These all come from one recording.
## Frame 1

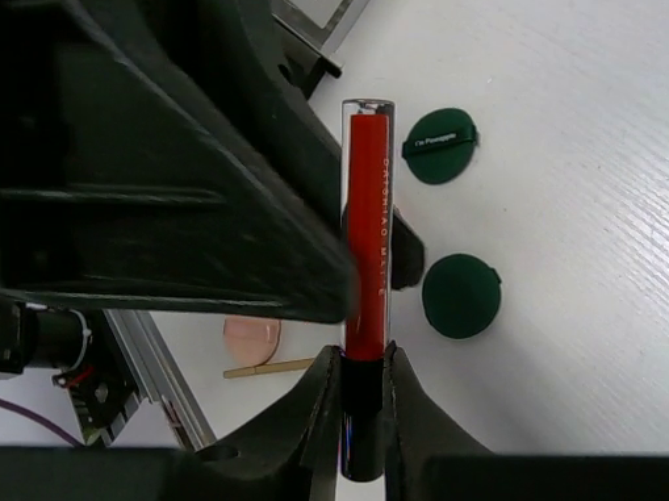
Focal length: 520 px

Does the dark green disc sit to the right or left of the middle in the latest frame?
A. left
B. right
B
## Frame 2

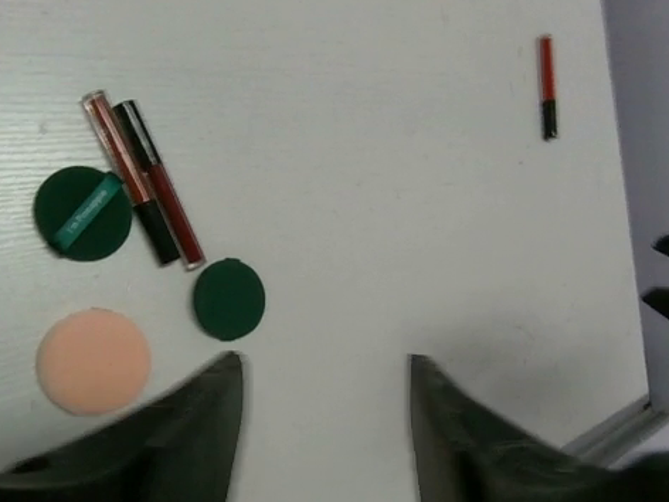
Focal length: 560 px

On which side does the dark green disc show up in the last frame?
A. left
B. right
A
